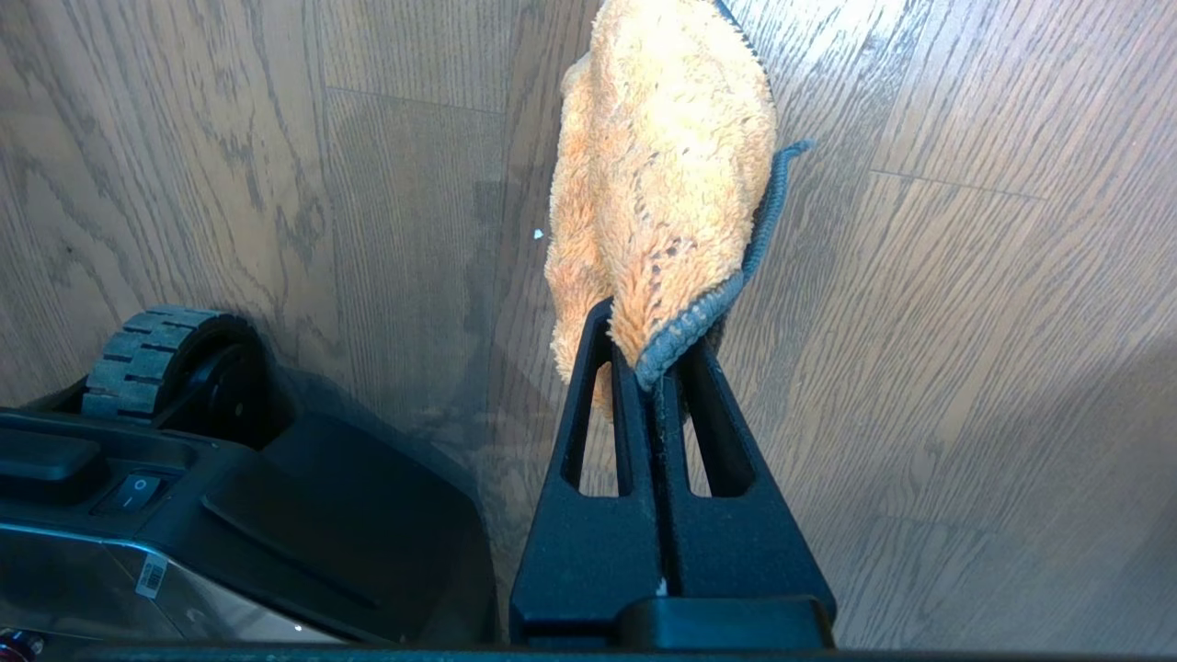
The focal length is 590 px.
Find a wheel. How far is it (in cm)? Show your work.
Position in the image: (169, 338)
Endpoints: (133, 316), (180, 393)
Size in pixels = sqrt((180 - 133)^2 + (393 - 316)^2) = 90 px
Physical size: about 6.5 cm
Depth = focal length * physical size / size in pixels = 590 * 6.5 / 90 = 42.6 cm
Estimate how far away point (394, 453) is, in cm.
53.8
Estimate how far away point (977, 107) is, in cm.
38.6
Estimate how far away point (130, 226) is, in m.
0.471
